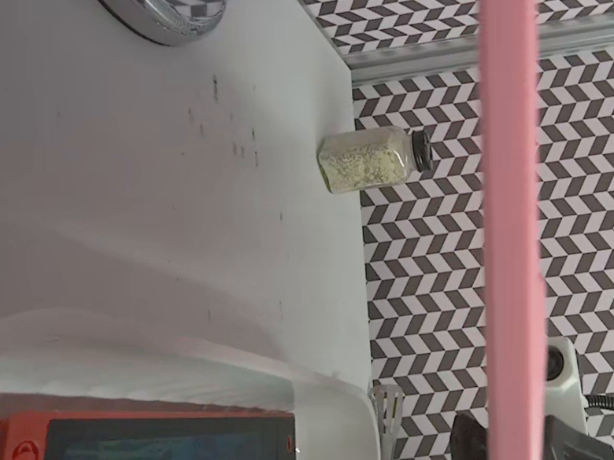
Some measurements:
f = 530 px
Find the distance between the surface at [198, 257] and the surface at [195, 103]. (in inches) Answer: Somewhere around 4.4 inches.
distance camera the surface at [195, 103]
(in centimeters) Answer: I'd say 43.8 centimeters.
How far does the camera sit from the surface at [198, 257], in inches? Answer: Roughly 16.3 inches from the viewpoint.
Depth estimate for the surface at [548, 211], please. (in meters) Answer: The camera is 0.666 meters from the surface at [548, 211].
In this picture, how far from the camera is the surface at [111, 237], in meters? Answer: 0.345 meters.
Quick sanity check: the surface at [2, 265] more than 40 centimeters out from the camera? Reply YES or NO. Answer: NO
